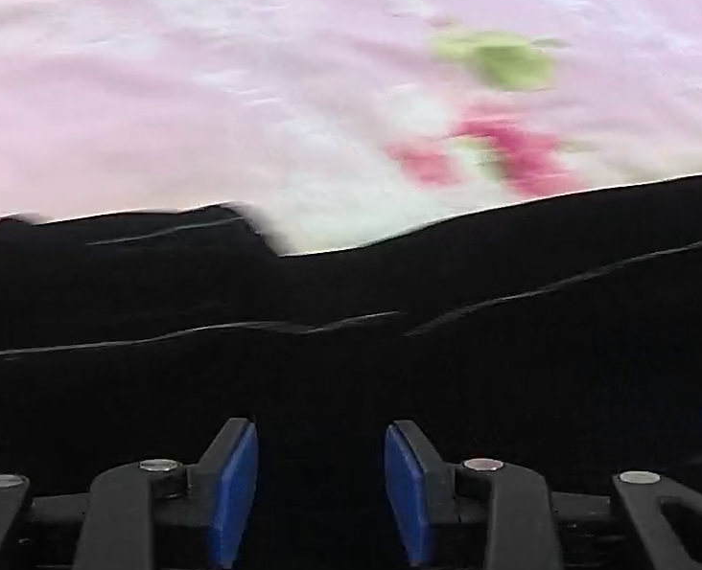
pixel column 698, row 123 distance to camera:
45 centimeters.
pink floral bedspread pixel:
column 125, row 57
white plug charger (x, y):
Not in the image.
